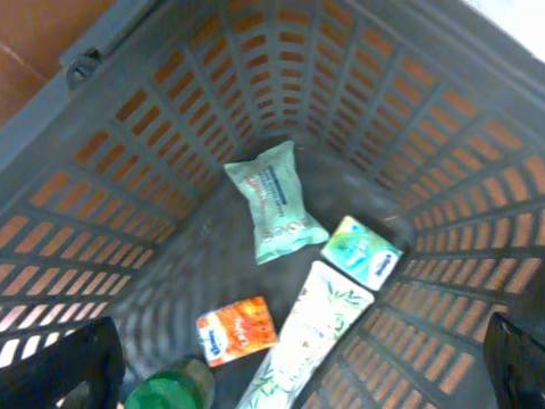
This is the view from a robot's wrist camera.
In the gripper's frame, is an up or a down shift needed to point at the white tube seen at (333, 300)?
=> Down
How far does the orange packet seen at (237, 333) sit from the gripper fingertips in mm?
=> Approximately 317 millimetres
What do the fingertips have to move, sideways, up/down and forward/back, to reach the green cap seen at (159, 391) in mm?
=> Left: 128 millimetres; down: 213 millimetres; forward: 144 millimetres
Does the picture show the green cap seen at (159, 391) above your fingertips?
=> No
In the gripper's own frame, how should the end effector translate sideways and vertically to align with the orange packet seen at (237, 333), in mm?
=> Left: 72 millimetres; down: 219 millimetres
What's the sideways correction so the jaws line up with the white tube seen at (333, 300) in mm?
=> Right: 29 millimetres
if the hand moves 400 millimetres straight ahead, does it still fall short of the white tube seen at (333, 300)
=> No
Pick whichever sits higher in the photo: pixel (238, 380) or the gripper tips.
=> The gripper tips
